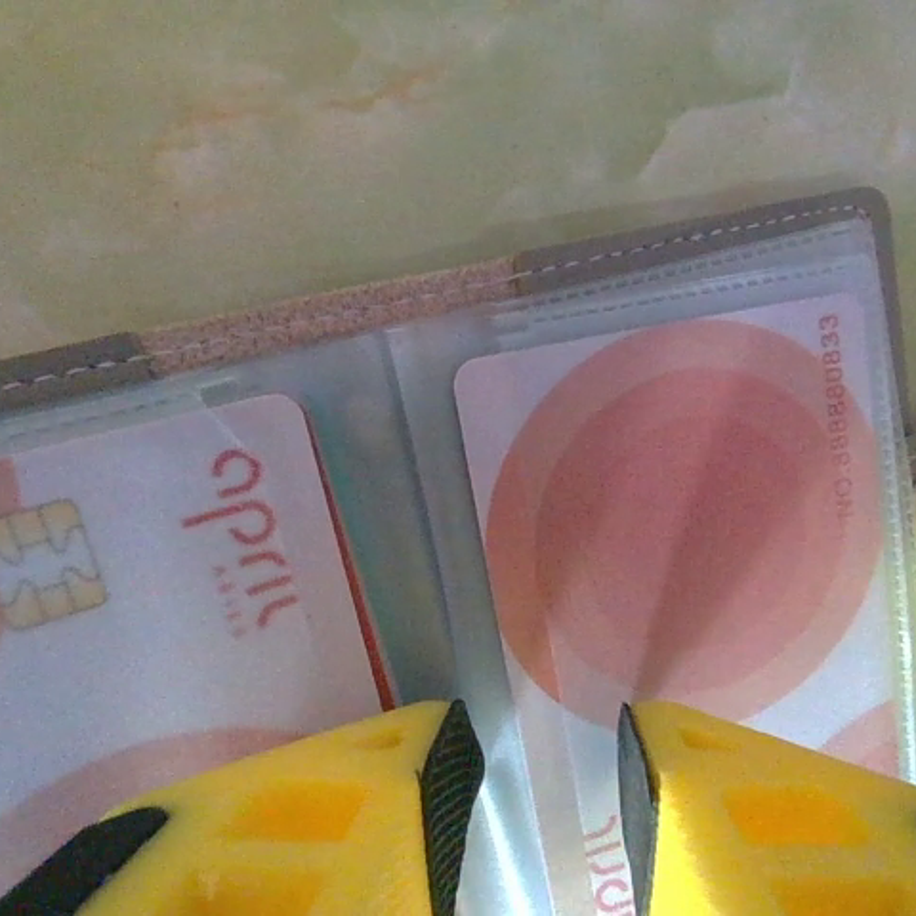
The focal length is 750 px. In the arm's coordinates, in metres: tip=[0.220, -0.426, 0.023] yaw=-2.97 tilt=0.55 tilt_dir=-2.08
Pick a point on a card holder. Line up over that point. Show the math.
Card holder: pixel (369, 357)
Going straight down, the gripper lands at: (532, 682)
Error right in the picture ≈ -0.020 m
Error up in the picture ≈ 0.042 m
Picture right, in the arm's axes = (cos(yaw), sin(yaw)) = (cos(-2.97), sin(-2.97)) = (-0.985, -0.171)
Picture up, in the arm's axes = (-sin(yaw), cos(yaw)) = (0.171, -0.985)
Move = error right × picture right + error up × picture up = -0.020 × (-0.985, -0.171) + 0.042 × (0.171, -0.985) = (0.027, -0.038) m
Target = tip + move = (0.220, -0.426) + (0.027, -0.038) = (0.247, -0.464) m
Distance to move = √(0.027² + (-0.038)²) = 0.047 m
Lined up to begin with (within 0.02 m)? 0.047 ≥ 0.02, so no
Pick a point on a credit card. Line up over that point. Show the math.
Credit card: pixel (144, 621)
Going straight down, the gripper lands at: (532, 682)
Error right in the picture ≈ -0.045 m
Error up in the picture ≈ 0.013 m
Picture right, in the arm's axes = (cos(yaw), sin(yaw)) = (cos(-2.97), sin(-2.97)) = (-0.985, -0.171)
Picture up, in the arm's axes = (-sin(yaw), cos(yaw)) = (0.171, -0.985)
Move = error right × picture right + error up × picture up = -0.045 × (-0.985, -0.171) + 0.013 × (0.171, -0.985) = (0.047, -0.005) m
Target = tip + move = (0.220, -0.426) + (0.047, -0.005) = (0.267, -0.431) m
Distance to move = √(0.047² + (-0.005)²) = 0.047 m
Lined up to begin with (within 0.02 m)? 0.047 ≥ 0.02, so no
